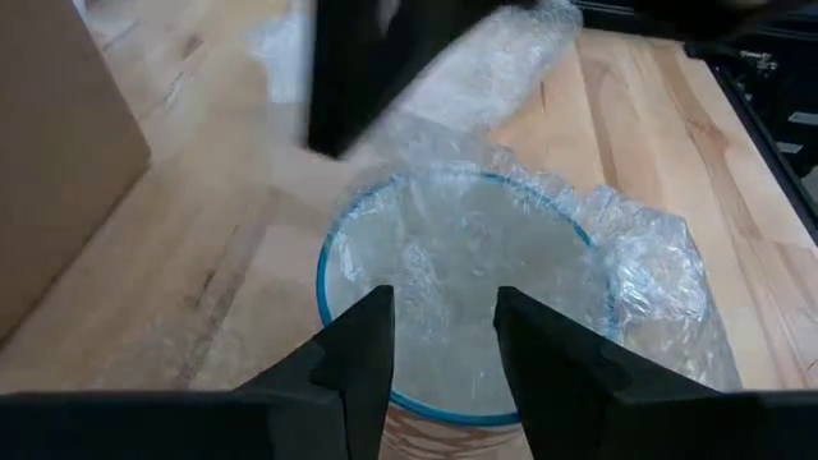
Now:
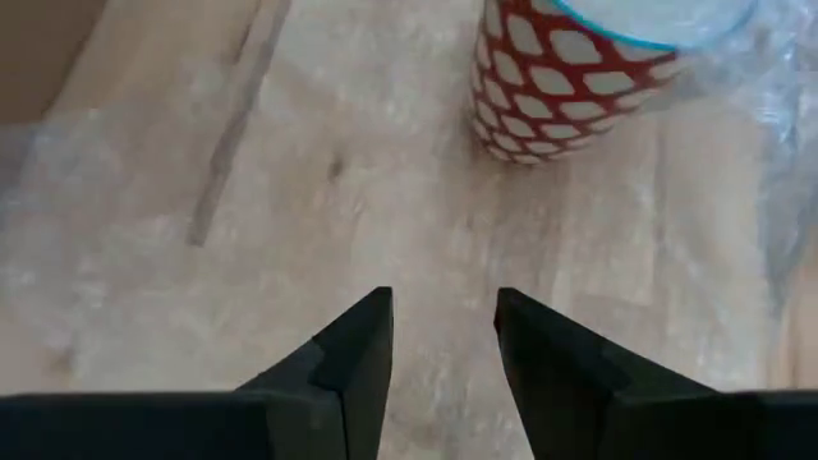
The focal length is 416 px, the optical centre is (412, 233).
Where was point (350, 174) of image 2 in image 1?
hidden
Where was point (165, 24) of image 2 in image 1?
[133, 262]
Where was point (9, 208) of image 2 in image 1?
out of view
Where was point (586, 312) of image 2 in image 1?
out of view
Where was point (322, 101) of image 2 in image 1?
[285, 334]
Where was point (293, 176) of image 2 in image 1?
hidden
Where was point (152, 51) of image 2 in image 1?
[113, 292]
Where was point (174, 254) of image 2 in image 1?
out of view
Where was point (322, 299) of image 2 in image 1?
out of view
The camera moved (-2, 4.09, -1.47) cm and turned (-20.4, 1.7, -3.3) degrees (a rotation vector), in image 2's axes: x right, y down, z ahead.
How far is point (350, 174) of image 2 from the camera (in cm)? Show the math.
In image 1: hidden, so can't triangulate
Depth ≈ 20.1 cm
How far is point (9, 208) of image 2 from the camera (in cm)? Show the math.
In image 1: out of view, so can't triangulate
Depth ≈ 17.7 cm
